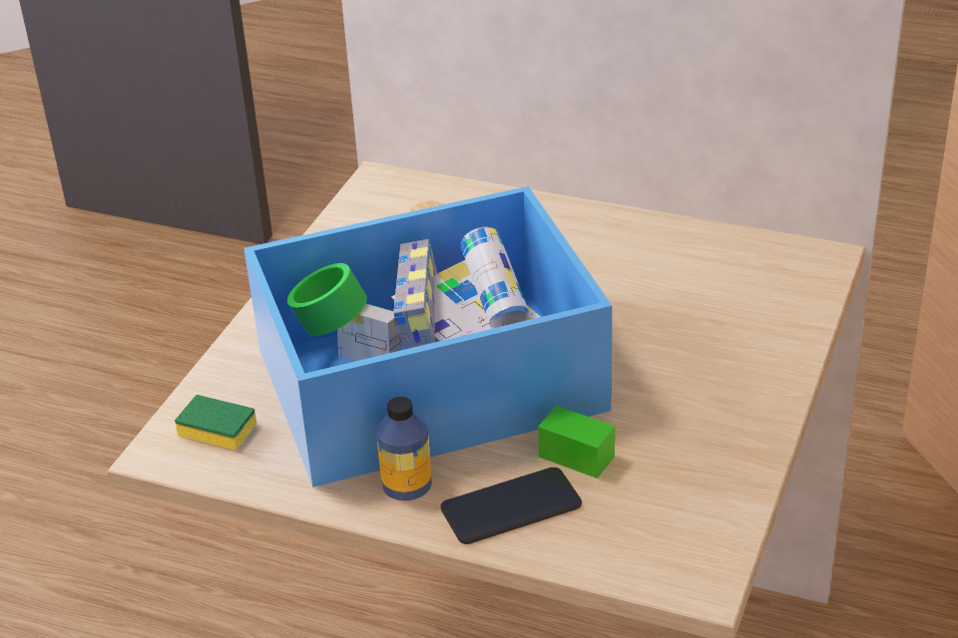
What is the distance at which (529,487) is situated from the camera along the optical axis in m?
1.991

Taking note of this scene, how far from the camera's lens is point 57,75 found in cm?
373.3

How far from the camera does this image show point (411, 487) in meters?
1.983

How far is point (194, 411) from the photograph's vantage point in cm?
210.6

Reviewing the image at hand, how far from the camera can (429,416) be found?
6.618 feet

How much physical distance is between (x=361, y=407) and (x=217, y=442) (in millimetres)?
229

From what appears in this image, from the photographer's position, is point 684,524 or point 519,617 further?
point 519,617

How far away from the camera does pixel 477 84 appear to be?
2474 millimetres

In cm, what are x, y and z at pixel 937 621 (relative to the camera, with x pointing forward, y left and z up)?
(279.4, -78.7, -52.0)

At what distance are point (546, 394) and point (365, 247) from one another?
335mm

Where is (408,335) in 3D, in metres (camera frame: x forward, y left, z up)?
(2.066, 0.089, -0.021)

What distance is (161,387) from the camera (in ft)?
11.144

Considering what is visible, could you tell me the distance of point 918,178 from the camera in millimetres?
3922

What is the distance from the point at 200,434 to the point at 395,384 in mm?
291

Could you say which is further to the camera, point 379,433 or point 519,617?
point 519,617

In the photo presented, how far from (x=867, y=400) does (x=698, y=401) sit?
1251 mm

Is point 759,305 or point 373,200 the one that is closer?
point 759,305
